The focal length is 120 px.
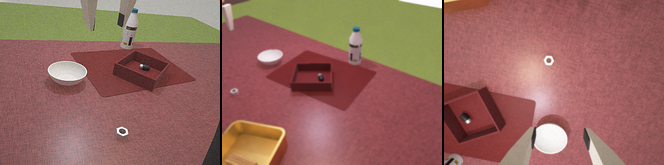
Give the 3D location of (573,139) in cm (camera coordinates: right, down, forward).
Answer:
(7.2, 20.4, 43.8)

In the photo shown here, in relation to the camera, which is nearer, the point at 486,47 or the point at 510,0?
the point at 510,0

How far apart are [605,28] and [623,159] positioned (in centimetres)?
46.7

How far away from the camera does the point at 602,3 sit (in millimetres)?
324

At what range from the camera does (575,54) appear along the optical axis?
0.361 m

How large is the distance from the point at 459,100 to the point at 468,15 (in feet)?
0.890

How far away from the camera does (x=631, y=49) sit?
1.150 ft

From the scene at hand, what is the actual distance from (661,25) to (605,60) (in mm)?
168

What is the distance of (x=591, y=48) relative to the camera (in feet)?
1.164

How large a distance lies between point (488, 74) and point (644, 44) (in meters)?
0.477

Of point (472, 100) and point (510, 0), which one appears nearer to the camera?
point (510, 0)

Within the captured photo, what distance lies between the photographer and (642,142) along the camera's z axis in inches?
16.89

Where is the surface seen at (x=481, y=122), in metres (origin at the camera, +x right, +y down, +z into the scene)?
(-0.255, 0.142, 0.430)

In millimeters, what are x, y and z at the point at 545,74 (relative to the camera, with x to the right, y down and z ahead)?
(-26, -27, 380)

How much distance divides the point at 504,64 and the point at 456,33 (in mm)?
160

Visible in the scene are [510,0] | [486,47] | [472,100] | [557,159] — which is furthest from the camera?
[557,159]

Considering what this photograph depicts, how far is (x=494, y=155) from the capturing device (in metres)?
0.470

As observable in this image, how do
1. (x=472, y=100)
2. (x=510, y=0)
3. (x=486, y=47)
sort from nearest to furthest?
(x=510, y=0)
(x=486, y=47)
(x=472, y=100)

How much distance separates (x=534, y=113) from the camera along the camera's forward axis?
417 millimetres

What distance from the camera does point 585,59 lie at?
1.192 ft

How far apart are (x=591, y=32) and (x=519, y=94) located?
292 mm

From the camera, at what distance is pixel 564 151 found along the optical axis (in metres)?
0.453
